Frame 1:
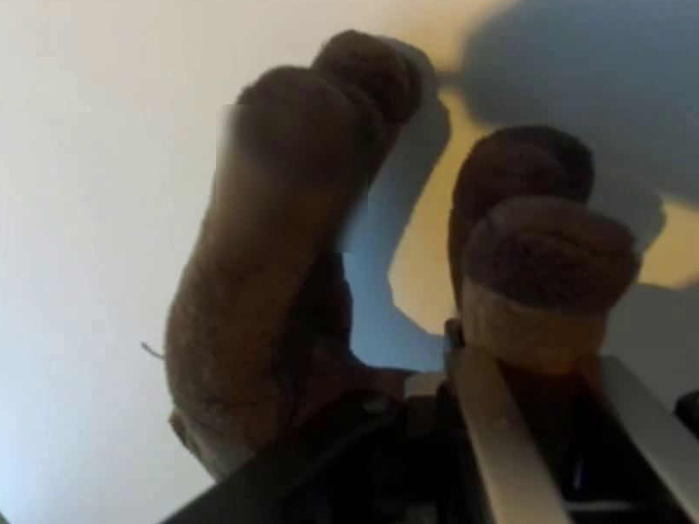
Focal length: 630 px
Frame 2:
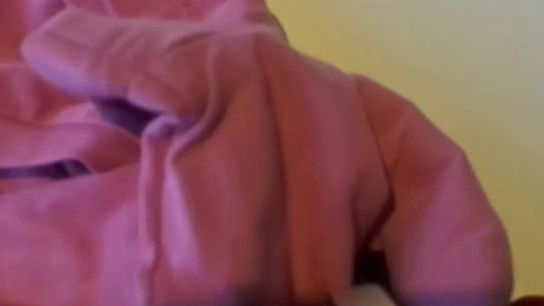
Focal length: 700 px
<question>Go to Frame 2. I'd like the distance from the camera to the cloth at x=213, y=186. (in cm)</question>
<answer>12.3</answer>
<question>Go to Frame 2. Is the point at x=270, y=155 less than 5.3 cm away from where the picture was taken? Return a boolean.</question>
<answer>False</answer>
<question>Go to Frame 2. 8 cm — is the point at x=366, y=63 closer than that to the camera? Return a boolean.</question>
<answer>False</answer>
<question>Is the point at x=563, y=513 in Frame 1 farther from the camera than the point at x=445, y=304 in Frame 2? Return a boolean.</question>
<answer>False</answer>
